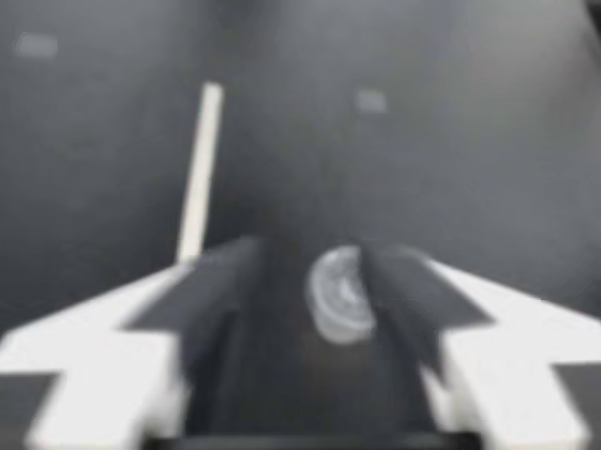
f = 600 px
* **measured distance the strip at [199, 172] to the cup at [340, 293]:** 105 mm
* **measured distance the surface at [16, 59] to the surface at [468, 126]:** 273 mm
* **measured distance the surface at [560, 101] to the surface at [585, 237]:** 118 mm
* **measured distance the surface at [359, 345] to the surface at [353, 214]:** 75 mm
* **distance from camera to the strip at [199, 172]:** 320 mm
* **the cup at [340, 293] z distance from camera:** 274 mm
